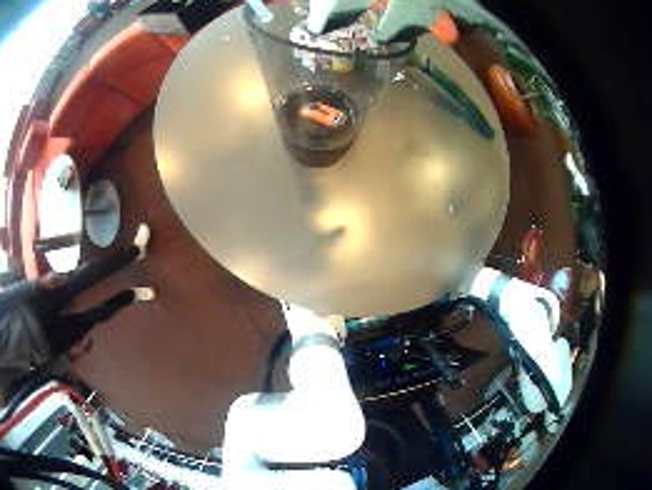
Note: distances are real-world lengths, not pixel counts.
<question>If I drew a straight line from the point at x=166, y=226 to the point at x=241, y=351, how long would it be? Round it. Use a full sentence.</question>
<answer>The Euclidean distance from the point at x=166, y=226 to the point at x=241, y=351 measures 109 cm.</answer>
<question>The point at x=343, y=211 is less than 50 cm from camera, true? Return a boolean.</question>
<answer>True</answer>
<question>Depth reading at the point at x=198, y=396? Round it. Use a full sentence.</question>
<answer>Measured from the camera, the point at x=198, y=396 is 116 cm away.</answer>
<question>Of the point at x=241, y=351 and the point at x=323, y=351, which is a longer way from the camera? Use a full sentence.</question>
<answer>Between the point at x=241, y=351 and the point at x=323, y=351, the one lying at greater depth is the point at x=241, y=351.</answer>
